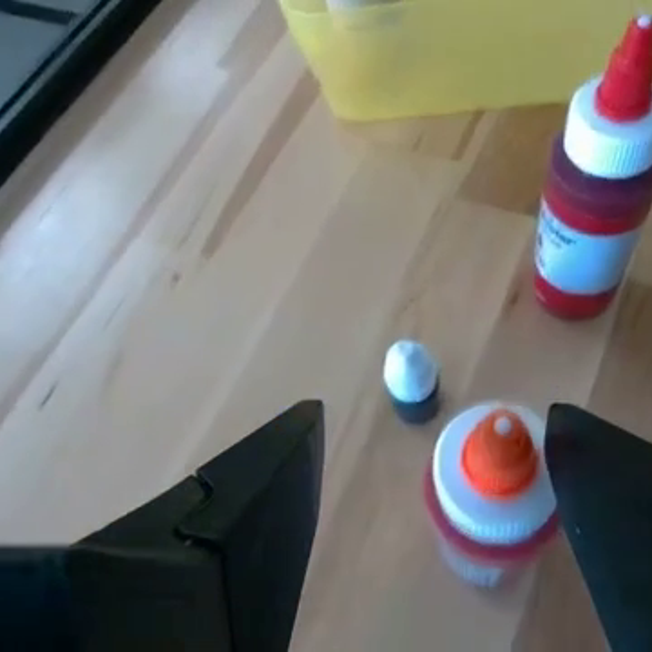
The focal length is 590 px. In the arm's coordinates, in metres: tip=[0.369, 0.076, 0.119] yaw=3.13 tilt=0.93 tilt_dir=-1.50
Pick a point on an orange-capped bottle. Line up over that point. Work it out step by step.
Orange-capped bottle: pixel (497, 475)
Spot straight below the gripper: (449, 474)
Offset right in the image ≈ 0.009 m
Offset up in the image ≈ -0.003 m
Image right, in the arm's axes = (cos(yaw), sin(yaw)) = (cos(3.13), sin(3.13)) = (-1.000, 0.012)
Image up, in the arm's axes = (-sin(yaw), cos(yaw)) = (-0.012, -1.000)
Move = offset right × image right + offset up × image up = 0.009 × (-1.000, 0.012) + (-0.003) × (-0.012, -1.000) = (-0.009, 0.003) m
Target = tip + move = (0.369, 0.076) + (-0.009, 0.003) = (0.360, 0.079) m
Distance to move = √((-0.009)² + 0.003²) = 0.009 m
Lined up before moving (within 0.02 m)? 0.009 < 0.02, so yes
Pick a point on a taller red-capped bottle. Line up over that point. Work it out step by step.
Taller red-capped bottle: pixel (604, 172)
Spot straight below the gripper: (449, 474)
Offset right in the image ≈ 0.049 m
Offset up in the image ≈ 0.087 m
Image right, in the arm's axes = (cos(yaw), sin(yaw)) = (cos(3.13), sin(3.13)) = (-1.000, 0.012)
Image up, in the arm's axes = (-sin(yaw), cos(yaw)) = (-0.012, -1.000)
Move = offset right × image right + offset up × image up = 0.049 × (-1.000, 0.012) + 0.087 × (-0.012, -1.000) = (-0.050, -0.086) m
Target = tip + move = (0.369, 0.076) + (-0.050, -0.086) = (0.319, -0.010) m
Distance to move = √((-0.050)² + (-0.086)²) = 0.099 m
Lined up before moving (within 0.02 m)? 0.099 ≥ 0.02, so no
